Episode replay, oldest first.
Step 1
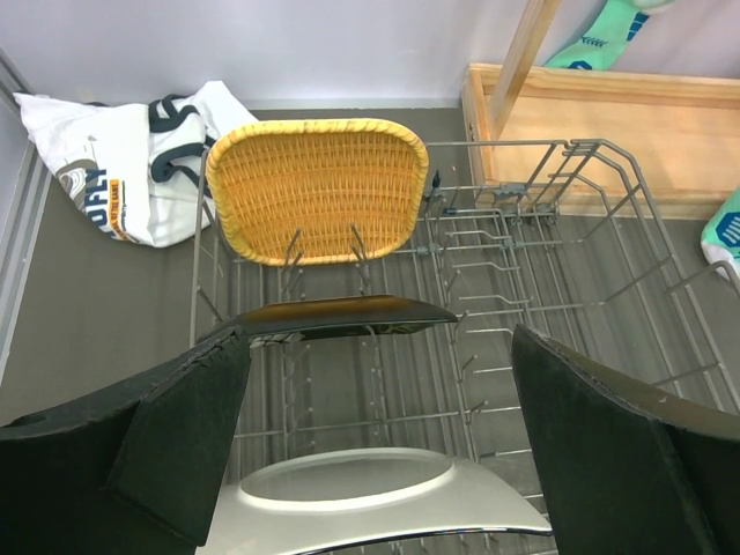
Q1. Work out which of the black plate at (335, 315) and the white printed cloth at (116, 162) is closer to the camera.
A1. the black plate

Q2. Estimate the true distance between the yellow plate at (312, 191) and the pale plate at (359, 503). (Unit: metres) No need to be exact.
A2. 0.29m

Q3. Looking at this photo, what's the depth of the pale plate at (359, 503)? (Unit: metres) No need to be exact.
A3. 0.26m

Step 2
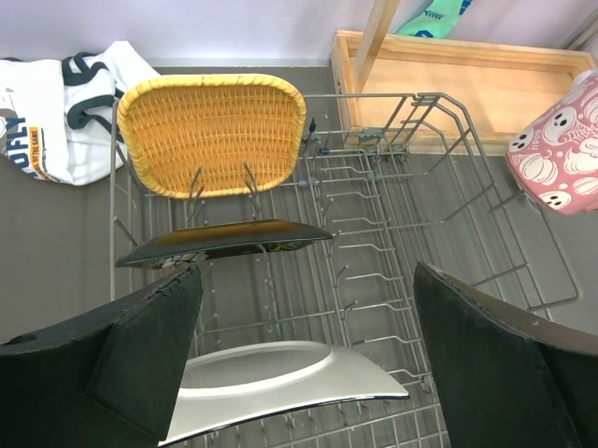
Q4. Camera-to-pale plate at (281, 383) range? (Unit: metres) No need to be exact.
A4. 0.27m

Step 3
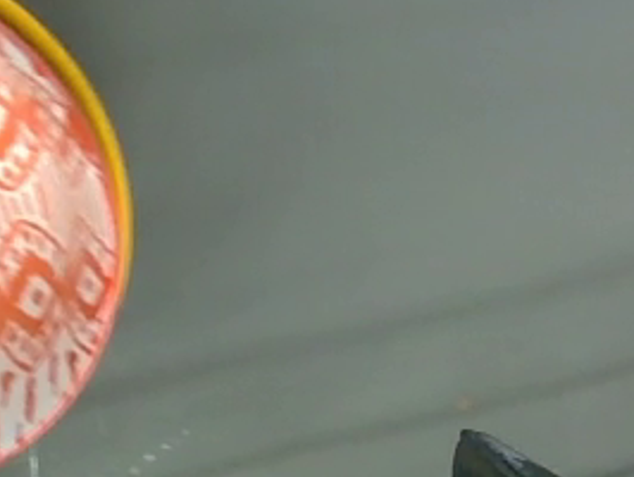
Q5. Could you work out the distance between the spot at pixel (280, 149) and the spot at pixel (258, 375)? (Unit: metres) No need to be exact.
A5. 0.07m

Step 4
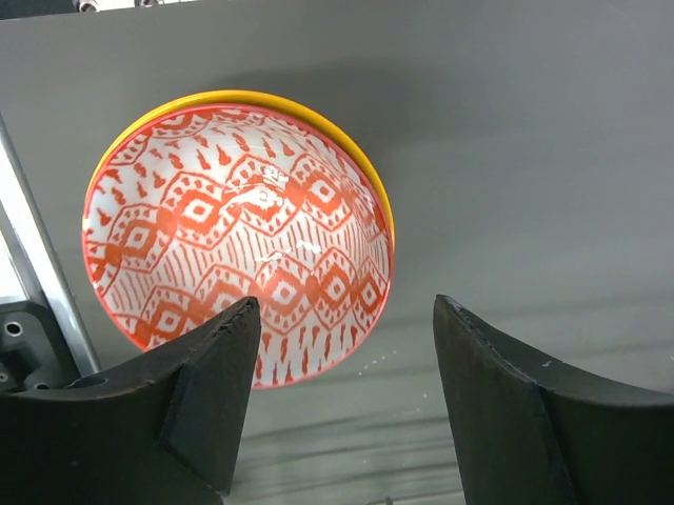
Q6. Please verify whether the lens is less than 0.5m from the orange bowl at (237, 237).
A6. yep

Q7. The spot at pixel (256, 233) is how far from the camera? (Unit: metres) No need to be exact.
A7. 0.20m

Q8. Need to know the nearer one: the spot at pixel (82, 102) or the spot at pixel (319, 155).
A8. the spot at pixel (319, 155)

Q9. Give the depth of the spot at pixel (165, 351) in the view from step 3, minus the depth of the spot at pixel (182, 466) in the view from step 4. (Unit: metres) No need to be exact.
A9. 0.20m

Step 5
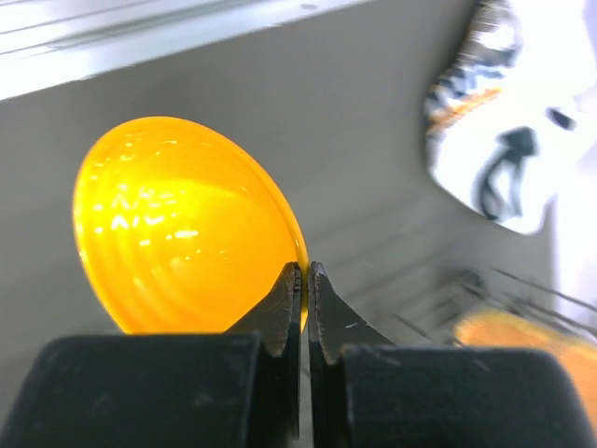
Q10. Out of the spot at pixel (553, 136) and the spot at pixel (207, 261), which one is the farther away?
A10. the spot at pixel (553, 136)

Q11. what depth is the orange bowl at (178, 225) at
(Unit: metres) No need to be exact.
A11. 0.19m

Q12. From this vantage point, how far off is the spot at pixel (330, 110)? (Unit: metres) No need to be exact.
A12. 0.33m

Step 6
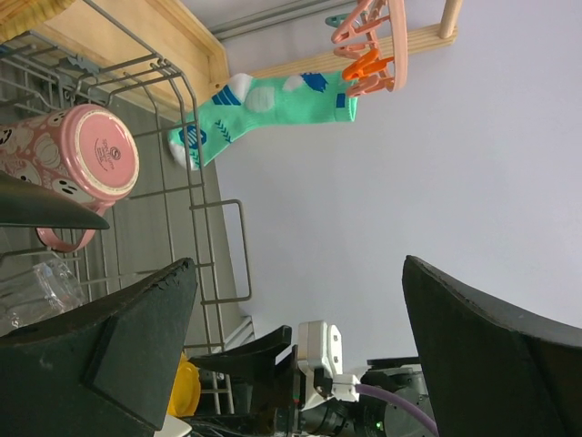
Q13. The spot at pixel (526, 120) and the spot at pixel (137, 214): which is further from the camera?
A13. the spot at pixel (526, 120)

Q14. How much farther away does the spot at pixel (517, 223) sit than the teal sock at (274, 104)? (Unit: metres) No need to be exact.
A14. 0.15m

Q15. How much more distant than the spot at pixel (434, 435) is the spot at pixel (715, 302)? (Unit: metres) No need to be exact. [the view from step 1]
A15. 0.12m

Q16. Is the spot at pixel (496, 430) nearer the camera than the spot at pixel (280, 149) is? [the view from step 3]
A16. nope

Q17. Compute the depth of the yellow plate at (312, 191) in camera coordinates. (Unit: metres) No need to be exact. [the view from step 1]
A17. 0.44m

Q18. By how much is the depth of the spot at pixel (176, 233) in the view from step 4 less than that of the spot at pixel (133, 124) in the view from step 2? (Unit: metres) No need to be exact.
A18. 0.19m

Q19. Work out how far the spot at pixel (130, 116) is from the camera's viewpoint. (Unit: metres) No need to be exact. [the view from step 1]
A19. 0.59m

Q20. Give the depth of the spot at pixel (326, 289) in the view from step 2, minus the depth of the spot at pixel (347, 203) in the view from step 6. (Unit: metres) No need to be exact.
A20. -0.32m

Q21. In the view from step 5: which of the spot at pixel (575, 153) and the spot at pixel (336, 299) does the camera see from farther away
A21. the spot at pixel (575, 153)

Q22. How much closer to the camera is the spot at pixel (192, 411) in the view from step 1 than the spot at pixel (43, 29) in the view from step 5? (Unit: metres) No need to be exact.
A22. 0.13m

